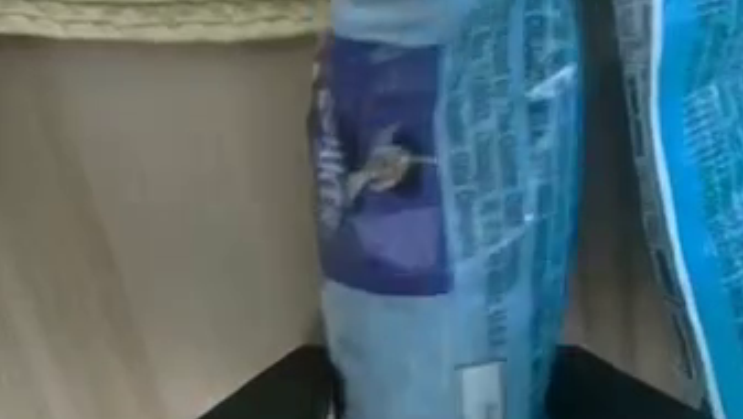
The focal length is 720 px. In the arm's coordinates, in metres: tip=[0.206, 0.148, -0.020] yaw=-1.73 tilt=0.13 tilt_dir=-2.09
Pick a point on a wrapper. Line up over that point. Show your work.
Wrapper: at (446, 400)
Where the gripper would land: (439, 374)
Error right in the image ~ -0.005 m
Error up in the image ~ 0.010 m (as if seen from straight overhead; perspective puts the point's pixel below the landing spot)
Image right, in the arm's axes = (cos(yaw), sin(yaw)) = (cos(-1.73), sin(-1.73)) = (-0.159, -0.987)
Image up, in the arm's axes = (-sin(yaw), cos(yaw)) = (0.987, -0.159)
Move = error right * image right + error up * image up = -0.005 * (-0.159, -0.987) + 0.010 * (0.987, -0.159) = (0.011, 0.003) m
Target = tip + move = (0.206, 0.148) + (0.011, 0.003) = (0.217, 0.151) m
Length of the move = sqrt(0.011**2 + 0.003**2) = 0.011 m
Lined up before moving (within 0.02 m)? 0.011 < 0.02, so yes
